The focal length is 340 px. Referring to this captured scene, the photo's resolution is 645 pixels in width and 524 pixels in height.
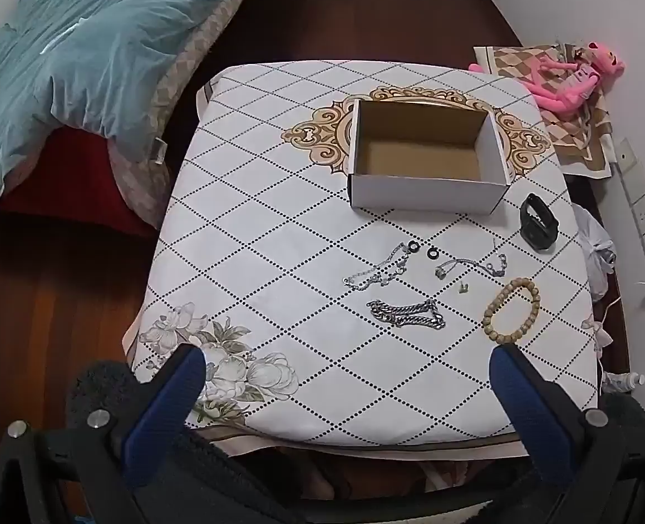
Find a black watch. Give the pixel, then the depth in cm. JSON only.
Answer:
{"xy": [538, 222], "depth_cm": 35.1}

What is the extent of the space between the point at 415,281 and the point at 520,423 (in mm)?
296

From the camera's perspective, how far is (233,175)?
0.447 meters

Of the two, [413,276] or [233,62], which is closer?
[413,276]

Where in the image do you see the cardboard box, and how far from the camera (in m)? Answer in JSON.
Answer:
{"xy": [425, 157], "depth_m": 0.431}

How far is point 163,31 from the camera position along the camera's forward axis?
49.3 centimetres

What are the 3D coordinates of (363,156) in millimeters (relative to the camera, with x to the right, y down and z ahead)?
(54, -142, 439)

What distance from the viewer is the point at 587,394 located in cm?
29.7

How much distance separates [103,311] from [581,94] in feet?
4.827

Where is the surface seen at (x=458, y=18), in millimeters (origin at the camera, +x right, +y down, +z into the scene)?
(665, -1229, 1295)

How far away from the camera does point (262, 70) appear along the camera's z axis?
531 millimetres

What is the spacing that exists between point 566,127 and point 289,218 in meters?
0.855

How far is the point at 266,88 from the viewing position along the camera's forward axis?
0.511 m

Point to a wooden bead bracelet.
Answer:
(511, 317)

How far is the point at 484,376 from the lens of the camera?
0.326 metres

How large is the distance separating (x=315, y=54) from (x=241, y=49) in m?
0.348

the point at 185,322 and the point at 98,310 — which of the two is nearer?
the point at 185,322

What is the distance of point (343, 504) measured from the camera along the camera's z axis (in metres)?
0.330

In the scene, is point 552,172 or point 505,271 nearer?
point 505,271

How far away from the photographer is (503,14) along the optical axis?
116.7 centimetres
